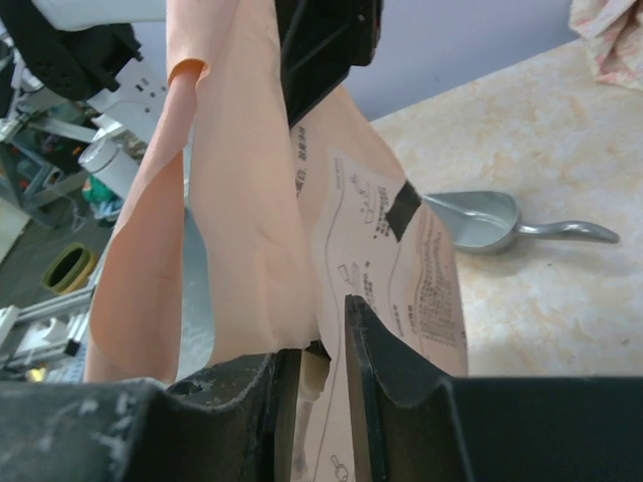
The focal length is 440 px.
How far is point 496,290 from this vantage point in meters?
0.467

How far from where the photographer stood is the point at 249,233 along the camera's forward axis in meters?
0.132

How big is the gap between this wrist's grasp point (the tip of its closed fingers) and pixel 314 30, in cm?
12.4

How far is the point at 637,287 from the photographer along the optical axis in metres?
0.393

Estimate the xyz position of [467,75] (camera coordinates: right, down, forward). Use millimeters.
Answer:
(254, -287, 743)

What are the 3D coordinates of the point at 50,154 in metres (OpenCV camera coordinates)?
(-2.056, -0.661, 3.355)

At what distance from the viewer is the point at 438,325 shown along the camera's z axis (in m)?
0.274

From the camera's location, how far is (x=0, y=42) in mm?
744

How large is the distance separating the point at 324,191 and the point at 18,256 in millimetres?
4252

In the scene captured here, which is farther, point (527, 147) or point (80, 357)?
point (80, 357)

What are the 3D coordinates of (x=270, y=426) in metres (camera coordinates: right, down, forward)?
(-0.010, 0.037, 0.087)

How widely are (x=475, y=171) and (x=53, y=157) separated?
11.808 ft

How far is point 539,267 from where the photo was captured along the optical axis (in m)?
0.457

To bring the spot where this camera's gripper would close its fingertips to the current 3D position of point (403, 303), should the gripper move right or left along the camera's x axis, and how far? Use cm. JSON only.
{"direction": "right", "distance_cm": 4.6}

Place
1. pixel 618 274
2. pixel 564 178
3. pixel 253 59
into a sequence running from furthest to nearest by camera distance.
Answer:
1. pixel 564 178
2. pixel 618 274
3. pixel 253 59

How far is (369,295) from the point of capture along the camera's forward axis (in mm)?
223

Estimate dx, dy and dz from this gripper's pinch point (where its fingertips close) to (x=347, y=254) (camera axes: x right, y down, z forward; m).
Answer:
(0.012, -0.015, 0.068)

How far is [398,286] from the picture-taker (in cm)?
24.8

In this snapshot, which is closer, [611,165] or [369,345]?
[369,345]

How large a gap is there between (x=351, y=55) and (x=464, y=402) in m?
0.204

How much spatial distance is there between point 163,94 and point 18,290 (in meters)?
3.405

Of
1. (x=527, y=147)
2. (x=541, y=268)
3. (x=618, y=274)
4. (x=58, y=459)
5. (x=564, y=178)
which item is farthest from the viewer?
(x=527, y=147)

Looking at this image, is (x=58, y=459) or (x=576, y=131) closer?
(x=58, y=459)

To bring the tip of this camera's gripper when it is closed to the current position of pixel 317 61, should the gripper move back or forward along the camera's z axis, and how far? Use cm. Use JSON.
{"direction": "forward", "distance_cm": 5.2}

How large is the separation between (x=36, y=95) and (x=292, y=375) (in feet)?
2.561

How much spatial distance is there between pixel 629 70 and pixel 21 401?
2.210 feet

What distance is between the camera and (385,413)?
64 millimetres
